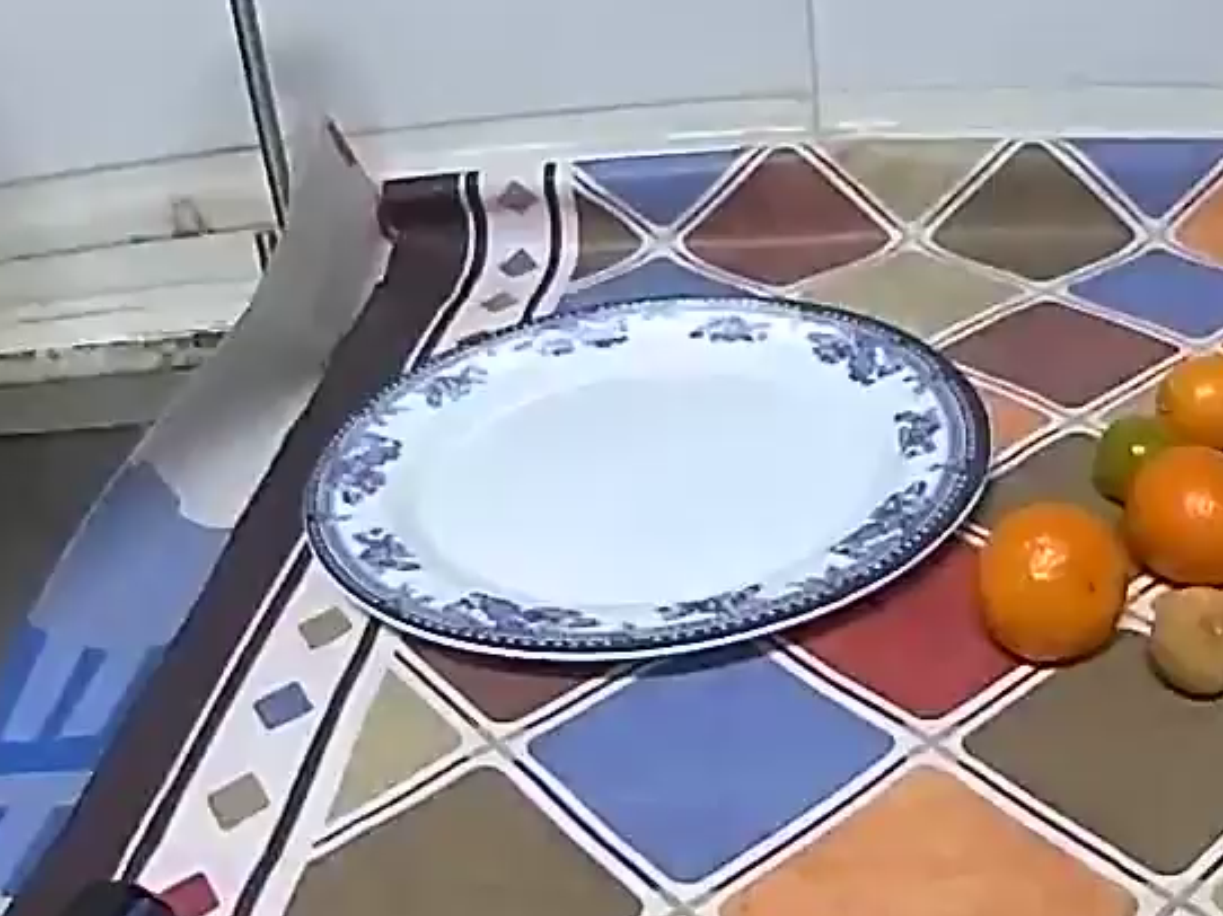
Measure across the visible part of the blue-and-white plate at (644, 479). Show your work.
Real size ~ 21.5 cm
Edges: (312, 534), (984, 422)
Apparent size = sqrt((984 - 312)**2 + (534 - 422)**2) = 681 px
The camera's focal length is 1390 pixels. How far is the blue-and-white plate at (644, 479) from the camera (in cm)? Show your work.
Distance = focal length * real size / apparent size = 1390 * 21.5 / 681 = 43.9 cm
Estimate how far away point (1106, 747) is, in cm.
33.1
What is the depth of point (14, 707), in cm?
39.6
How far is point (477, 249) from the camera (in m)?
0.61
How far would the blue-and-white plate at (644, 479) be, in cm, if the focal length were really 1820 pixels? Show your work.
Distance = focal length * real size / apparent size = 1820 * 21.5 / 681 = 57.5 cm
